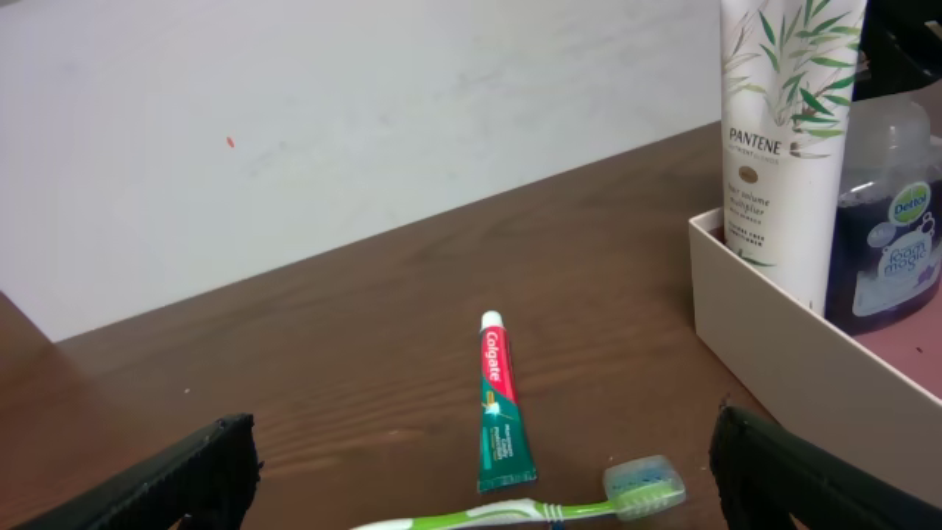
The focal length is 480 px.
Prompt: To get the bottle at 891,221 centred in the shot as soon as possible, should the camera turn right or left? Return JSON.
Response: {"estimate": "right"}

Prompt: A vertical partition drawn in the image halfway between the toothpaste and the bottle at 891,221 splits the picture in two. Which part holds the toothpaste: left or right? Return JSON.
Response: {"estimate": "left"}

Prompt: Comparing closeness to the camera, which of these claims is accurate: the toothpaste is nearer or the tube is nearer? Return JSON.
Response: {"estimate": "the tube is nearer"}

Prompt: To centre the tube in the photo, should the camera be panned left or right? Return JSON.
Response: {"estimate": "right"}

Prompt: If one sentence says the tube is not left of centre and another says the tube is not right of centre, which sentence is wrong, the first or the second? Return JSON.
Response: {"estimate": "the second"}

